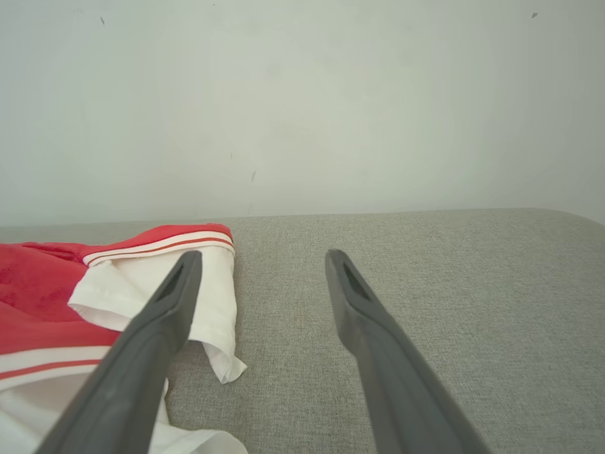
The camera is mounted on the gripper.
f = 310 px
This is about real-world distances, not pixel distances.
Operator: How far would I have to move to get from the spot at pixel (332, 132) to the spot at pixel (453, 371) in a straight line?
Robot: 14.0 inches
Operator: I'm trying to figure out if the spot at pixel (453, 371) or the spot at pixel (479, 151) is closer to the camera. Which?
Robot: the spot at pixel (453, 371)
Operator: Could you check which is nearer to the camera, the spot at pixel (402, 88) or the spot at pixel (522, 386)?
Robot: the spot at pixel (522, 386)
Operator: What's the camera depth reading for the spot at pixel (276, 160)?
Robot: 19.1 inches
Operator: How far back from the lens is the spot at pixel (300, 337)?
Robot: 8.4 inches
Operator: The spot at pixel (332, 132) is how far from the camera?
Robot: 18.1 inches
